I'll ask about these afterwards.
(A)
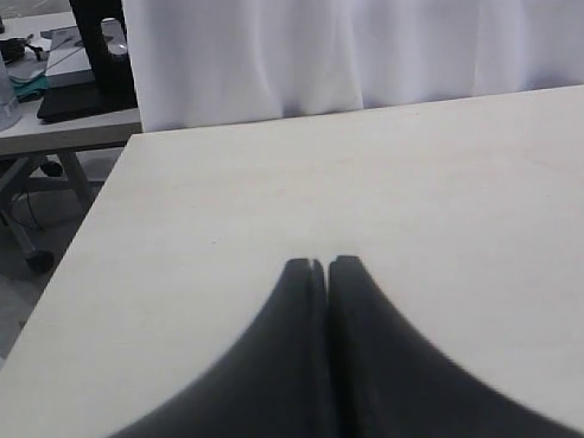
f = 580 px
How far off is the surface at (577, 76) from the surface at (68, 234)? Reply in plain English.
The surface at (577, 76) lies at a distance from the surface at (68, 234) of about 64.3 inches.

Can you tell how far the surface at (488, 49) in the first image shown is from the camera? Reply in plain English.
The surface at (488, 49) in the first image shown has a depth from the camera of 24.4 inches.

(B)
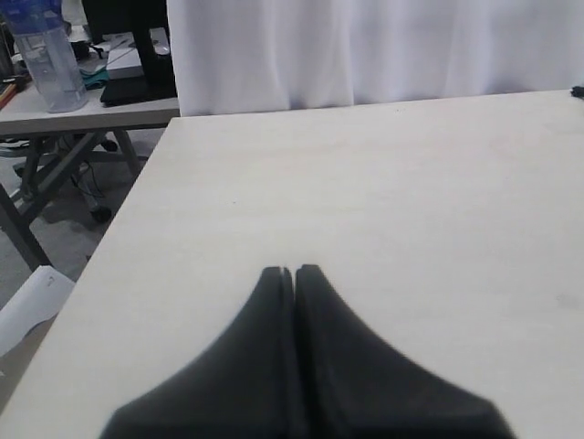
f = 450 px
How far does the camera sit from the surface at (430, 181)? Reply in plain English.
From the lens, the surface at (430, 181) is about 18.7 inches away.

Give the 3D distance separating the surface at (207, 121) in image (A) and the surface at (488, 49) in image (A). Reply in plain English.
A straight line from the surface at (207, 121) in image (A) to the surface at (488, 49) in image (A) would be 12.8 inches long.

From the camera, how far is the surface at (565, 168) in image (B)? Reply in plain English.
The z-distance from the camera to the surface at (565, 168) in image (B) is 18.6 inches.

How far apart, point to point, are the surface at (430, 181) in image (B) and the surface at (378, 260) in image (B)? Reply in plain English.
The 3D distance between the surface at (430, 181) in image (B) and the surface at (378, 260) in image (B) comes to 5.3 inches.

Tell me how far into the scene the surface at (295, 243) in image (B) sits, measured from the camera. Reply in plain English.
The scene depth at the surface at (295, 243) in image (B) is 16.3 inches.

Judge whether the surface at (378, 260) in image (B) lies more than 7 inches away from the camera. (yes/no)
yes

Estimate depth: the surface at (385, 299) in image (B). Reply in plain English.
The distance between the lens and the surface at (385, 299) in image (B) is 13.8 inches.

